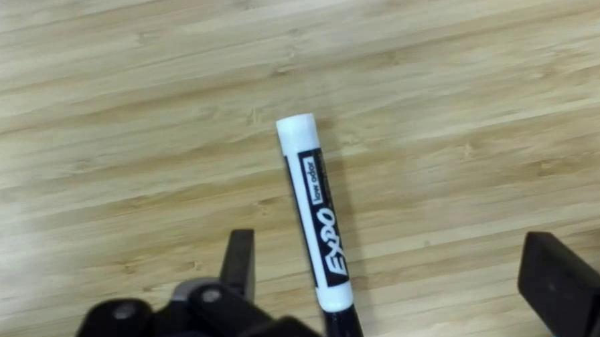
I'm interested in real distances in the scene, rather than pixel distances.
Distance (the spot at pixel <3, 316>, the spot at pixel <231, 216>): 12.7 centimetres
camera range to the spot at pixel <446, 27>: 24.2 centimetres
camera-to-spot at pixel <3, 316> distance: 24.6 centimetres
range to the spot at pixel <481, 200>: 24.6 centimetres
